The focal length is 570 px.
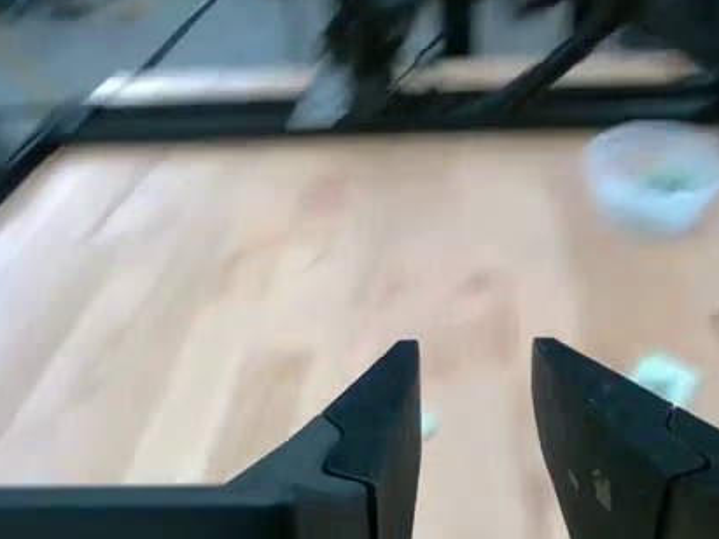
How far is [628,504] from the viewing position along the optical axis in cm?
6.5

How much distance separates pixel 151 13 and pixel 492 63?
360.0 cm

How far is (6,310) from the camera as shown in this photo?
475mm

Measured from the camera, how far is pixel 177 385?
0.395 meters

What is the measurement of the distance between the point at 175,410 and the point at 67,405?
0.251 feet

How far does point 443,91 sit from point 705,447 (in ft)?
1.931

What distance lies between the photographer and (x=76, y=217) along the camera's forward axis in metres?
0.558

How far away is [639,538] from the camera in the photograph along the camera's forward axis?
0.062 meters

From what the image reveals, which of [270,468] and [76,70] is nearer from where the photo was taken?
[270,468]

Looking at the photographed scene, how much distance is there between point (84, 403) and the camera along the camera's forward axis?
39.6 cm

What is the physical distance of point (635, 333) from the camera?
368 mm

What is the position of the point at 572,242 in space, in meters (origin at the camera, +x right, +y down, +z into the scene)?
(0.172, -0.022, 0.440)

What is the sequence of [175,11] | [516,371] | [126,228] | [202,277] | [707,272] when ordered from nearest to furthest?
[516,371]
[707,272]
[202,277]
[126,228]
[175,11]

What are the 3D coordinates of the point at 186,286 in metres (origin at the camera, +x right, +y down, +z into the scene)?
(-0.136, 0.013, 0.466)

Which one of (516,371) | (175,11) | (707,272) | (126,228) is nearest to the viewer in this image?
(516,371)

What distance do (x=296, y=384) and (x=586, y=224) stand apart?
266 millimetres

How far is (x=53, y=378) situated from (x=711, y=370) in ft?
1.446

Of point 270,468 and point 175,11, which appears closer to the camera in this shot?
point 270,468

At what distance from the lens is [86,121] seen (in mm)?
666

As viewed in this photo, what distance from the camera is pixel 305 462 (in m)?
0.063

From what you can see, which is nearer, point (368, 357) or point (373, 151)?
point (368, 357)

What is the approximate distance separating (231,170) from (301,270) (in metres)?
0.178

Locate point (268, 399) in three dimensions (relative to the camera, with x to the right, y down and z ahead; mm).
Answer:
(-57, 84, 375)
